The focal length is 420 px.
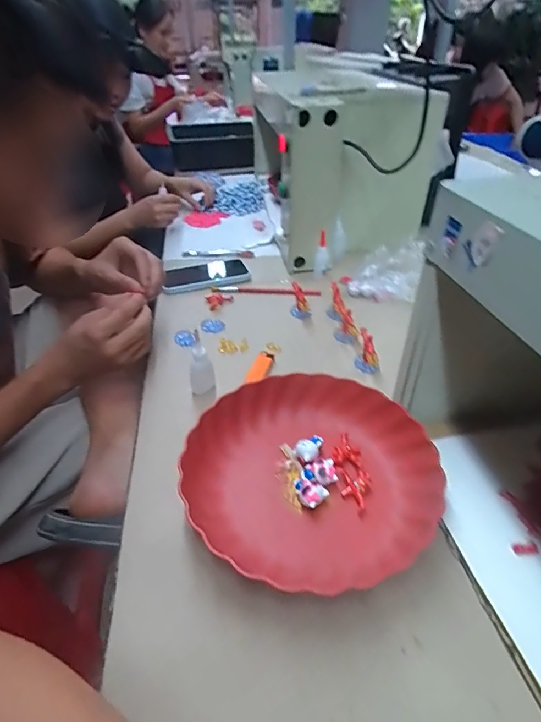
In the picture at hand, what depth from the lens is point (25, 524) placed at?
627 mm

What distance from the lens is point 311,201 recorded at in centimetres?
74.5

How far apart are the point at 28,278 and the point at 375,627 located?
28.56 inches

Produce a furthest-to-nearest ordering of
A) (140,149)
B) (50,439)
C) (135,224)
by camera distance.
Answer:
1. (140,149)
2. (135,224)
3. (50,439)

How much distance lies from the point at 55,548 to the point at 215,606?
91.5 cm

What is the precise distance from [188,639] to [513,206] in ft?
1.31

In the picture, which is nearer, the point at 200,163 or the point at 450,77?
the point at 450,77

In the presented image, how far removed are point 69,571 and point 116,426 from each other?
2.596 feet

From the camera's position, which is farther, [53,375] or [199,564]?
[53,375]

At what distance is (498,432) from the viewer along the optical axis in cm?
46.5

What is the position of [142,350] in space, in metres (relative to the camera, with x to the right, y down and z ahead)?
(-0.175, -0.015, 0.571)

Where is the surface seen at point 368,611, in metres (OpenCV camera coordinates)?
(0.079, 0.202, 0.339)

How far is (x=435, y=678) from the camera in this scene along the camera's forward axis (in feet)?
1.01

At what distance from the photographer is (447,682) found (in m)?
0.30

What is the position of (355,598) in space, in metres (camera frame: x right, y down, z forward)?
(0.071, 0.197, 0.349)

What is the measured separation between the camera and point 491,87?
2.26 metres

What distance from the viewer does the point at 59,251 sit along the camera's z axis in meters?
0.73

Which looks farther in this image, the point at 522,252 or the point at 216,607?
the point at 216,607

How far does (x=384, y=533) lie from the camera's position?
1.266 feet

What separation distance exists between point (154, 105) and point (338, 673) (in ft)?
7.82

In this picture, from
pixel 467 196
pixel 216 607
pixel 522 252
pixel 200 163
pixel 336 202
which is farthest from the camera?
pixel 200 163

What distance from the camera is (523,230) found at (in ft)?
0.85

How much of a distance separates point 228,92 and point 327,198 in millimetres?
1735
